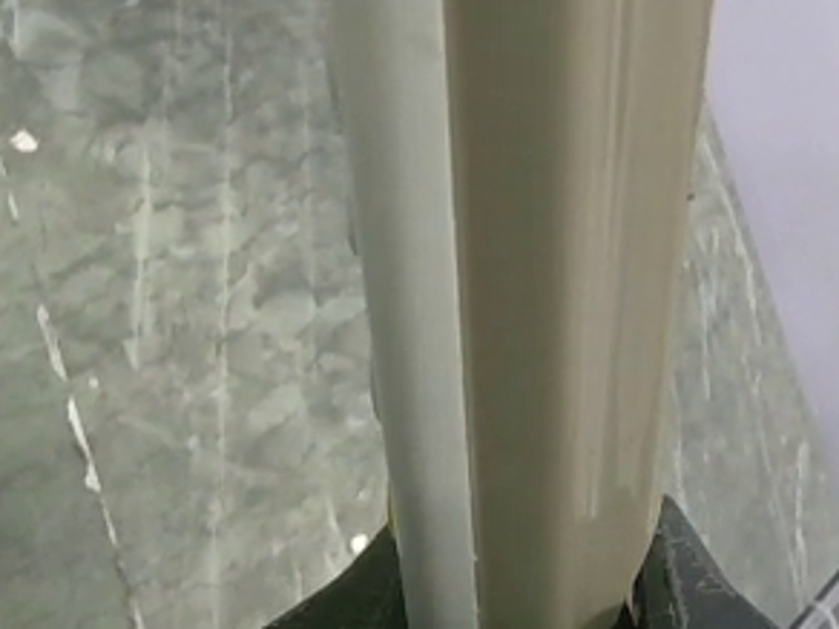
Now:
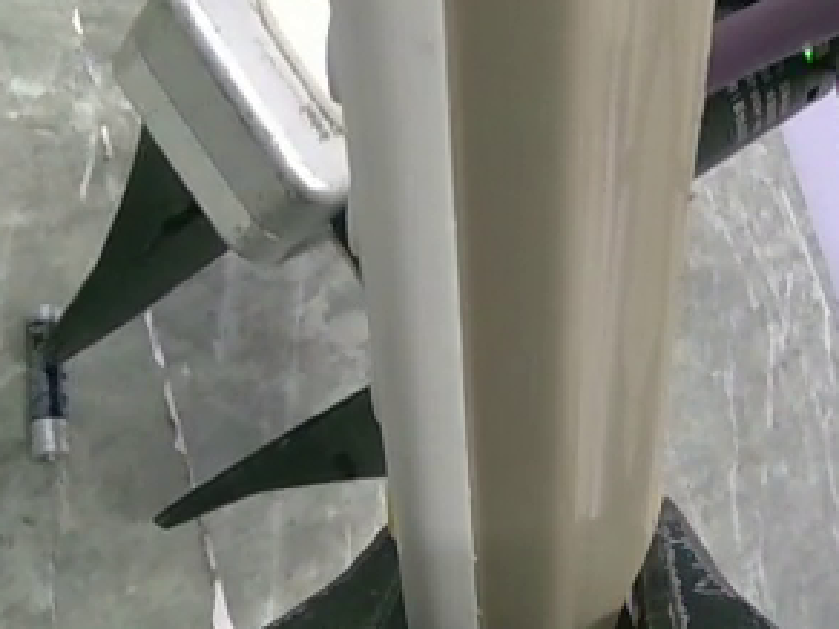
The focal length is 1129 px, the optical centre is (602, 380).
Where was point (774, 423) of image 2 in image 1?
[711, 394]
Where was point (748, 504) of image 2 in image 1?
[693, 484]
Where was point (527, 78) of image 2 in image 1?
moved
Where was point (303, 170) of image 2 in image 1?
hidden
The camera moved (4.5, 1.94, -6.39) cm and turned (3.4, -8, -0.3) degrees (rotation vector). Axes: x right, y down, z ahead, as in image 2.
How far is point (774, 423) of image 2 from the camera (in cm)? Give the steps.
Match in image 1: (711, 394)
Lens distortion: small
With the camera's turn undone = (711, 394) rotated by (-3.4, 8, 0.3) degrees = (874, 463)
Disparity in x = 874 - 774 = 100 px
Pixels from centre = 874 - 602 = 272 px
Depth = (focal length · move right - pixels from centre · move ahead) / disparity = (1129 · 4.5 - 272 · (-6.39)) / 100 = (5080.5 - (-1738.08)) / 100 = 6818.58 / 100 = 68.2 cm
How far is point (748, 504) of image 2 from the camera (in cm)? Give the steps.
Match in image 1: (693, 484)
Lens distortion: small
With the camera's turn undone = (693, 484) rotated by (-3.4, 8, 0.3) degrees = (855, 556)
Disparity in x = 855 - 748 = 107 px
Pixels from centre = 855 - 602 = 253 px
Depth = (focal length · move right - pixels from centre · move ahead) / disparity = (1129 · 4.5 - 253 · (-6.39)) / 107 = (5080.5 - (-1616.67)) / 107 = 6697.17 / 107 = 62.6 cm
